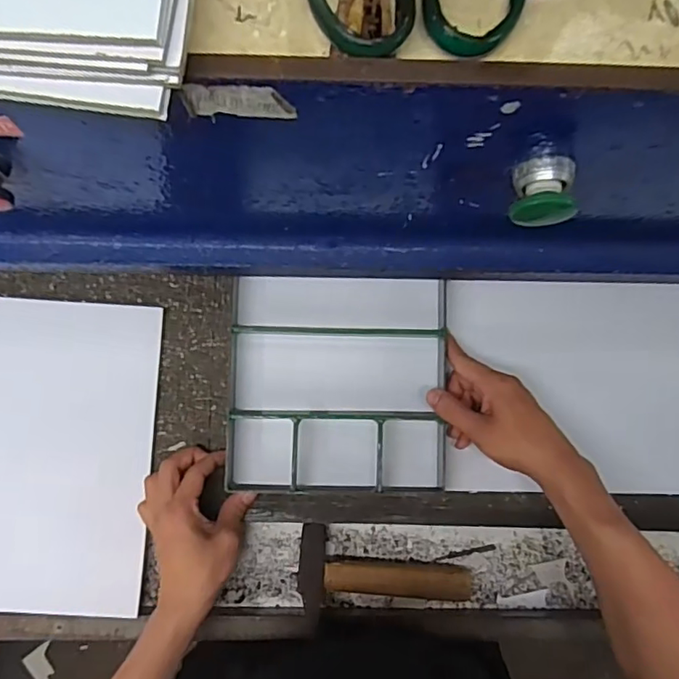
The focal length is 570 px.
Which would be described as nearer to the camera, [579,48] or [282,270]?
[579,48]

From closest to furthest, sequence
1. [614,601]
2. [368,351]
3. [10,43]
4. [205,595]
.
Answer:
1. [10,43]
2. [614,601]
3. [205,595]
4. [368,351]

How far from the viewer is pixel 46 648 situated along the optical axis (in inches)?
49.19

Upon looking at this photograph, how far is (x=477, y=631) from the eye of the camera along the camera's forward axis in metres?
0.53

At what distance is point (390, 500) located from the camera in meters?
0.55

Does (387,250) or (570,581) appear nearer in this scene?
(387,250)

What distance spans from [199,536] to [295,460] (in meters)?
0.11

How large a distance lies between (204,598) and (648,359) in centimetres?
48.0

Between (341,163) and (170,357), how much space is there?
0.30m

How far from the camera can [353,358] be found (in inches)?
23.44

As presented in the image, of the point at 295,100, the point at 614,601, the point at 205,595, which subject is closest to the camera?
the point at 295,100

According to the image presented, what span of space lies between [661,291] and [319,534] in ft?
1.37

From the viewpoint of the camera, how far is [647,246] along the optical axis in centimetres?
43.6

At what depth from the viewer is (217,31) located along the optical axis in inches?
11.06

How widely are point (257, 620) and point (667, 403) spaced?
0.46 metres

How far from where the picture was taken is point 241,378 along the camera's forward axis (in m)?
0.56

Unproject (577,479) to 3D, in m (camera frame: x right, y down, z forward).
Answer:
(0.192, 0.116, 0.453)

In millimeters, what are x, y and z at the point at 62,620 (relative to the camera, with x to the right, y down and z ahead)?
(-263, 269, 515)

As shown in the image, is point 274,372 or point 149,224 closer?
point 149,224

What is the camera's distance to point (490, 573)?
0.56 metres

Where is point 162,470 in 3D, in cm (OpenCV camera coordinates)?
(-16.6, 12.5, 52.2)

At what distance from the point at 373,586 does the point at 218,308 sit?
0.32 m

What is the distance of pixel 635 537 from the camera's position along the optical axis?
420 mm
